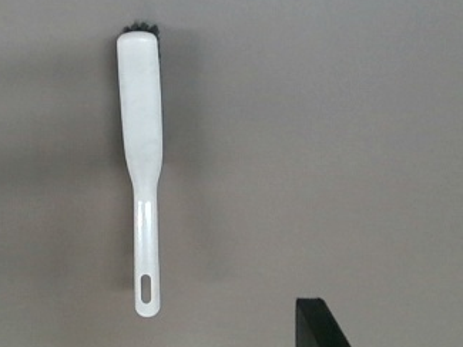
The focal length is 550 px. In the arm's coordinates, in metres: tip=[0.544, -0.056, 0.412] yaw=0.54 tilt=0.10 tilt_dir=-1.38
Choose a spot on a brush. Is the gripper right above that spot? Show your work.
Brush: at (140, 123)
Where the gripper would land: (169, 82)
Offset right in the picture: about -0.029 m
Offset up in the picture: about -0.034 m
Picture right, in the arm's axes = (cos(yaw), sin(yaw)) = (cos(0.54), sin(0.54)) = (0.858, 0.514)
Picture up, in the arm's axes = (-sin(yaw), cos(yaw)) = (-0.514, 0.858)
Move = offset right * picture right + offset up * picture up = -0.029 * (0.858, 0.514) + (-0.034) * (-0.514, 0.858) = (-0.007, -0.044) m
New position = tip + move = (0.544, -0.056) + (-0.007, -0.044) = (0.537, -0.100) m
Length of the move = sqrt((-0.007)^2 + (-0.044)^2) = 0.045 m
Lined up (within 0.02 m)? 0.045 >= 0.02, so no
